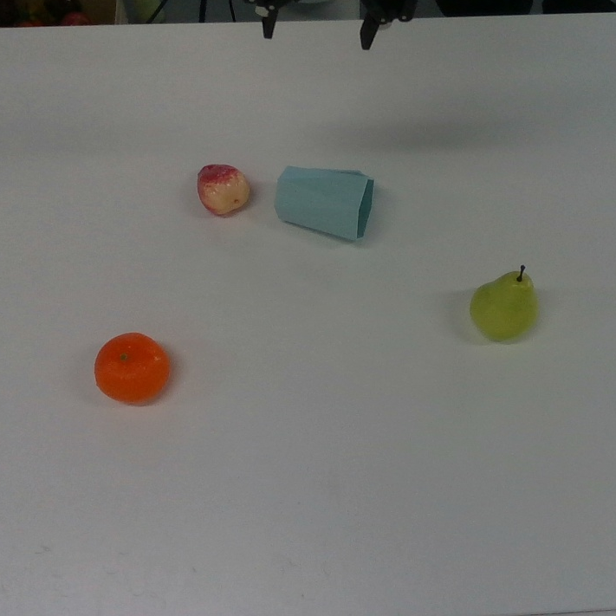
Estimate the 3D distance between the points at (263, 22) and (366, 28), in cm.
9.6
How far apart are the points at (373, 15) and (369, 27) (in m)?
0.023
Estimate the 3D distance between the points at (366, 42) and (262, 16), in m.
0.100
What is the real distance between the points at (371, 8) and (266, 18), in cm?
9.4
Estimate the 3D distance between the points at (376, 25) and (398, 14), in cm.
2.4
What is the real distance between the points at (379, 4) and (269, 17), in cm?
9.8
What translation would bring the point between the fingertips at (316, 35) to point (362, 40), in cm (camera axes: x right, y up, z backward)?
4.3, -0.3, -0.6
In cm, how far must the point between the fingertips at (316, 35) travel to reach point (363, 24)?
4.5
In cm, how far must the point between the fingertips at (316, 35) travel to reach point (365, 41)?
4.6
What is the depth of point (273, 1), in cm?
65.7
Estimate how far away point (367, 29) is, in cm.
71.0
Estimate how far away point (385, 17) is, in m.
0.688
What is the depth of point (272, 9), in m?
0.666
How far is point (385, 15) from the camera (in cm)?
68.5
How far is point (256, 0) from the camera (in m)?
0.654
